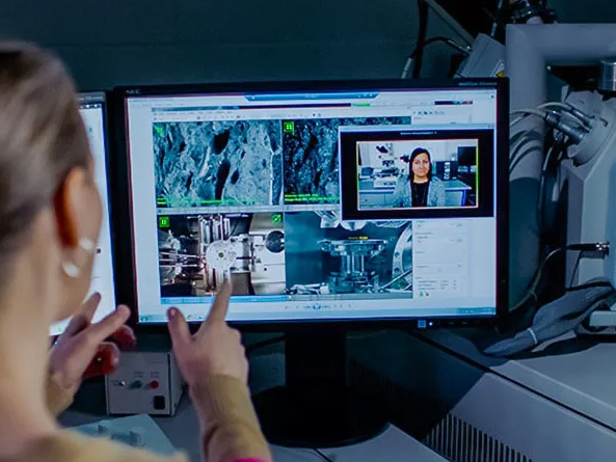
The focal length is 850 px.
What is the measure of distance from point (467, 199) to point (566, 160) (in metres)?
0.20

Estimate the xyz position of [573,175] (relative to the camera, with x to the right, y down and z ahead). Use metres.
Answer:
(0.37, -0.08, 1.21)

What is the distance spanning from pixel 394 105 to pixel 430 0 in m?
0.37

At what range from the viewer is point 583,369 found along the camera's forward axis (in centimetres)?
109

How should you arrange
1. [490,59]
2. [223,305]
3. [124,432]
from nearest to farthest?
[223,305] < [124,432] < [490,59]

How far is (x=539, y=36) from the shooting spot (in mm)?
1228

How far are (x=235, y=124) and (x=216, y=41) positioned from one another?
0.41 metres

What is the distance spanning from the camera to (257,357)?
143 cm

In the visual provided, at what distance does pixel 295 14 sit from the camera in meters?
1.50

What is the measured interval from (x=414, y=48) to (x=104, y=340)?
0.90 metres

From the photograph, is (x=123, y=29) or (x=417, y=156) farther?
(x=123, y=29)

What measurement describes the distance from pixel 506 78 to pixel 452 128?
99mm

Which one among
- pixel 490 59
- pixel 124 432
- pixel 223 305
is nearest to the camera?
pixel 223 305

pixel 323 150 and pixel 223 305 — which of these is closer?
pixel 223 305

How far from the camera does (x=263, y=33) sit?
1491mm

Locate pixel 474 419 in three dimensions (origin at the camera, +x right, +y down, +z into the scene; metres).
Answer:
(0.23, 0.26, 1.17)

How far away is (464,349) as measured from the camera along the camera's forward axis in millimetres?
1207

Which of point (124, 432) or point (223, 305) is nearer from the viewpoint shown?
point (223, 305)

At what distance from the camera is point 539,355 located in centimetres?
115

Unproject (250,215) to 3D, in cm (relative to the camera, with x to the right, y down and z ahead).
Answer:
(-8, -2, 113)

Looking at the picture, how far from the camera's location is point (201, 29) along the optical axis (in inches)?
57.5

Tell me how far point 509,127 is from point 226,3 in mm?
563

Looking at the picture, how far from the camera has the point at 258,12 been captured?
1482 millimetres
